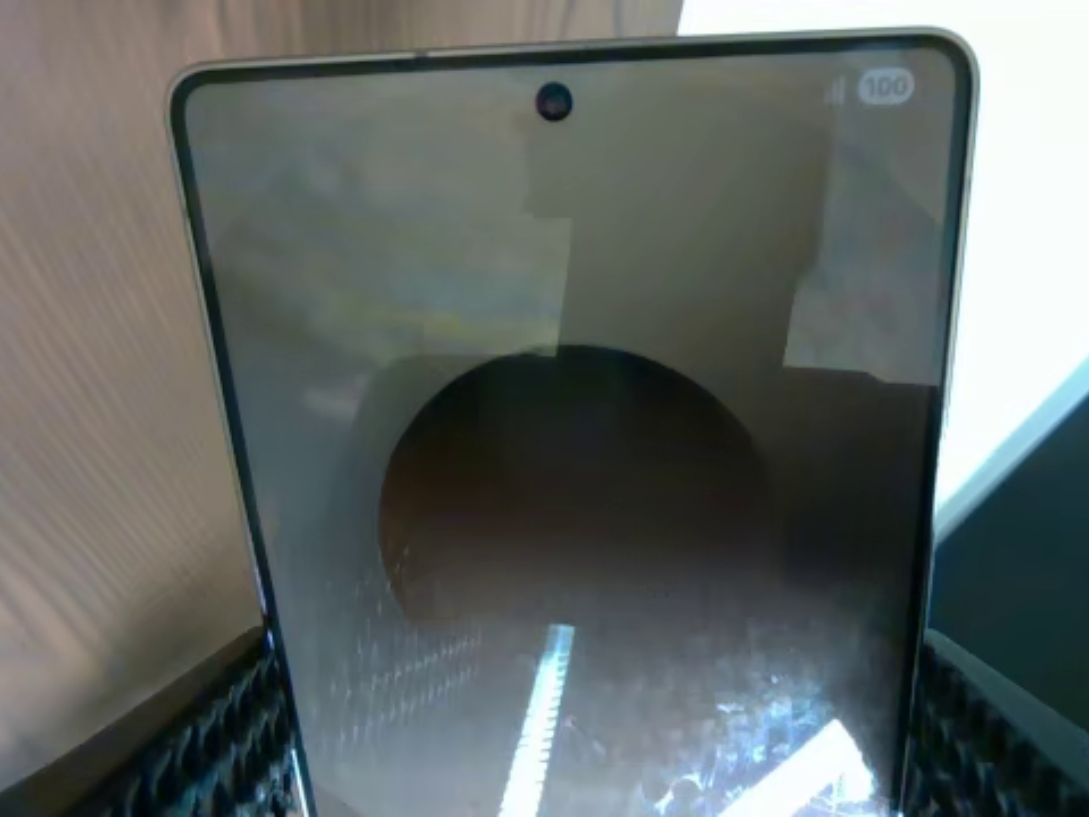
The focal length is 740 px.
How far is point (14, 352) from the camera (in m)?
0.297
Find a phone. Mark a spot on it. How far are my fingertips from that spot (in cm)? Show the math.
Where the fingertips would meet: at (605, 670), depth ≈ 9.5 cm
Phone: at (577, 259), depth ≈ 7.5 cm
Ahead = object depth − fingertip depth = 7.5 − 9.5 = -2.0 cm
Right of the fingertips ≈ -0.3 cm
Down from the fingertips ≈ -4.9 cm
Distance = √(ahead² + right² + down²) = √((-2.0)² + (-0.3)² + (-4.9)²) = 5.3 cm
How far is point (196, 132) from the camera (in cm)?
7.3
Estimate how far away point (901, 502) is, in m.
0.081
